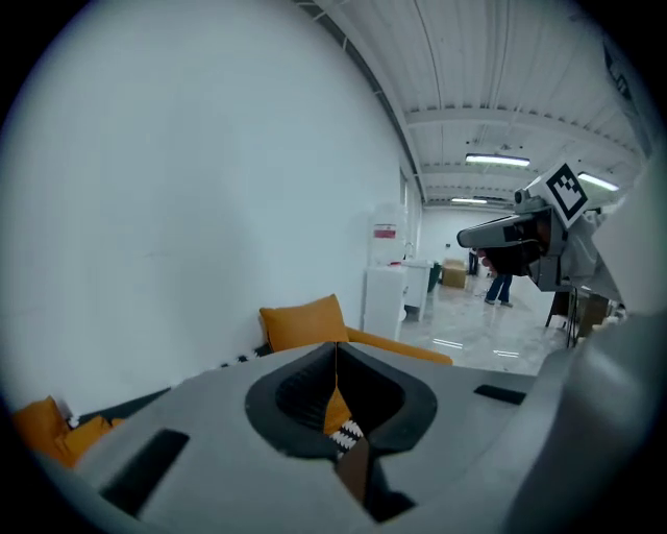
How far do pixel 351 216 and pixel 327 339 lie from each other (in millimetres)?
746

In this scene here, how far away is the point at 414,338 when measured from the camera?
1.543 metres

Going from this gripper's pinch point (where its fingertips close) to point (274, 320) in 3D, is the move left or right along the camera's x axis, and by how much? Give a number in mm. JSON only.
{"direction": "left", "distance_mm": 208}

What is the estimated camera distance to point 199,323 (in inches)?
13.49

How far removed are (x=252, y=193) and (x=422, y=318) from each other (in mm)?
2369

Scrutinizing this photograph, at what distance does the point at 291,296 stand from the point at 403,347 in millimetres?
588

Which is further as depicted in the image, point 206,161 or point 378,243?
point 378,243

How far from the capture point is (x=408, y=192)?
3369mm

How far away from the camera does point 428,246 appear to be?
5005mm

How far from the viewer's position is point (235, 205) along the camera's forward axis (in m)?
0.411

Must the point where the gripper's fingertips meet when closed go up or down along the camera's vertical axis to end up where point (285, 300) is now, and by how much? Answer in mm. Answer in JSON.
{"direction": "down", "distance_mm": 91}

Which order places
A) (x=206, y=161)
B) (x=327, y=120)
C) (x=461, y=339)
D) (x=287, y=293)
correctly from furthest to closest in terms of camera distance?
(x=461, y=339), (x=327, y=120), (x=287, y=293), (x=206, y=161)

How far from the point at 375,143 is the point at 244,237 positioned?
1.529 m

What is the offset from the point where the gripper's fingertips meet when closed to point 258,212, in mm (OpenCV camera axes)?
(-260, -229, 371)

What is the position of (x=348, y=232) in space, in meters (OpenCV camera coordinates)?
(0.088, -0.206, 0.972)

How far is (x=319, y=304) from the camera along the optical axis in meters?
0.663

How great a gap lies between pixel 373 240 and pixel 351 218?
293 mm

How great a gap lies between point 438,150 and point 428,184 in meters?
1.781

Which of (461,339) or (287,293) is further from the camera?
(461,339)

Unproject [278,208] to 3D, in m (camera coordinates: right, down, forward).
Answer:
(-0.207, -0.210, 0.546)

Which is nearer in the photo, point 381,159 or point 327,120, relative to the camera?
point 327,120

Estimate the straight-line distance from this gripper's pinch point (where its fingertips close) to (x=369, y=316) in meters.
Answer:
1.222

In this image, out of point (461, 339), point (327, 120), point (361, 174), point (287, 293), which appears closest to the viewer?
point (287, 293)

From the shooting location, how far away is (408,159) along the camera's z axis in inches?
99.14

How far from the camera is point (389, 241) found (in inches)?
43.42

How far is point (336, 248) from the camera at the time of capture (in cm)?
87.6

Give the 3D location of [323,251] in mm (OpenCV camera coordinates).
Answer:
(-56, -65, 787)
